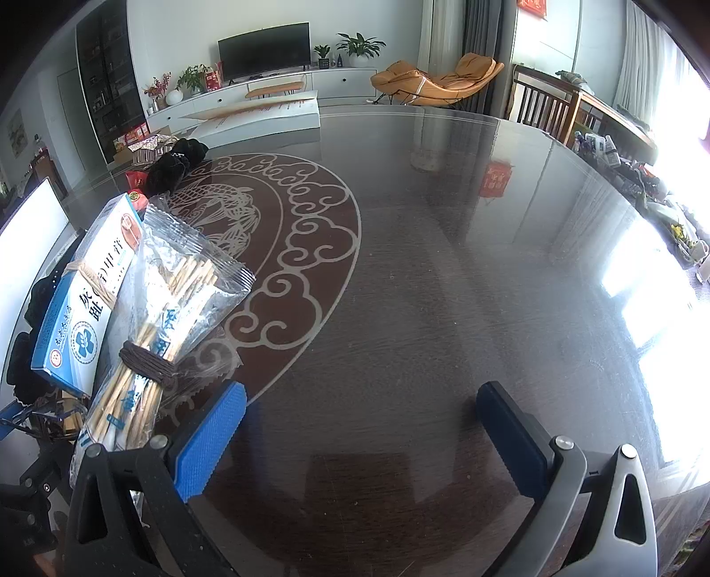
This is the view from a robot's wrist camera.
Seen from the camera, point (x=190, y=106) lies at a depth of 1.78 m.
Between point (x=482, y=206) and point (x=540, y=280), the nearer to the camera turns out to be point (x=540, y=280).
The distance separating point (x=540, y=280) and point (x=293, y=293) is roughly 0.16 m.
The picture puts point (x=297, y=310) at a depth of 0.15 m.
